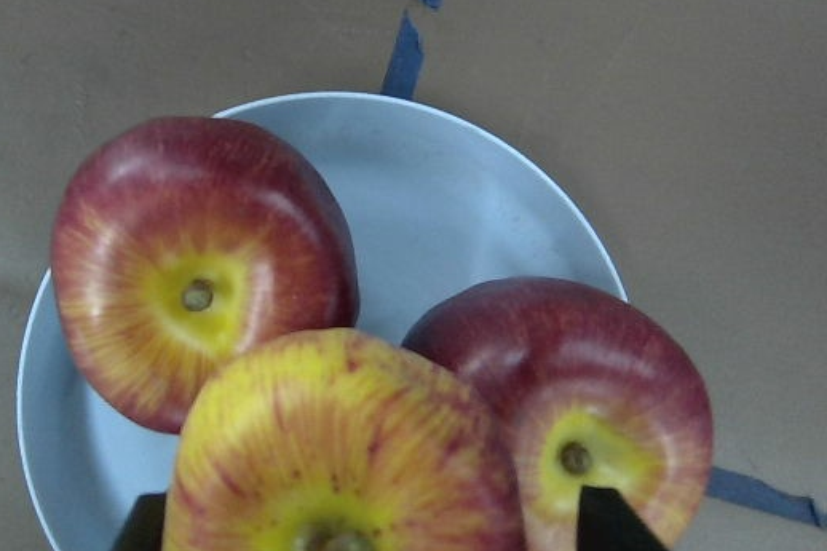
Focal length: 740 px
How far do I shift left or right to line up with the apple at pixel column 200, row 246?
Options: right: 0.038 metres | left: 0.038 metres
left: 0.038 metres

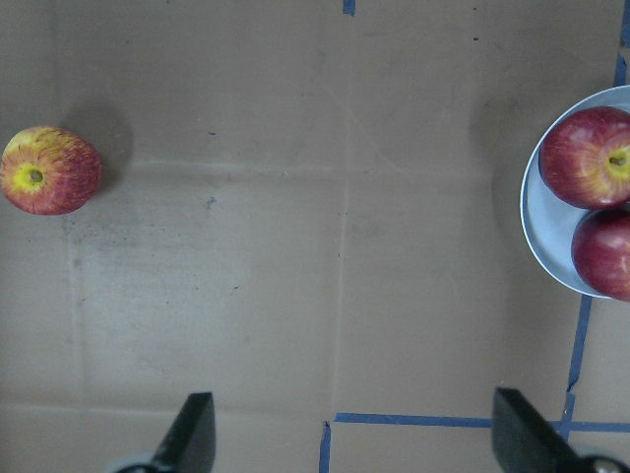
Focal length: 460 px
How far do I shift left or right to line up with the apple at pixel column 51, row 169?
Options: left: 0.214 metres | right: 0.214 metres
left: 0.214 metres

